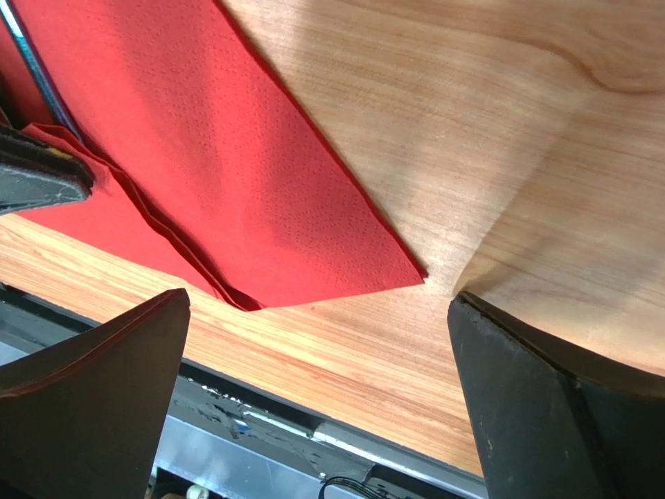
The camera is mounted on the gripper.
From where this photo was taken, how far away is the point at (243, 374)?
284 millimetres.
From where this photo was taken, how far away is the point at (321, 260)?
161 millimetres.
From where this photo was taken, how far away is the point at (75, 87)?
136 millimetres.
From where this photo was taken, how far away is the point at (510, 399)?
102 millimetres.
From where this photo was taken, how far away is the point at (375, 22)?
93 millimetres.
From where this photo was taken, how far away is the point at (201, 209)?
163 millimetres.
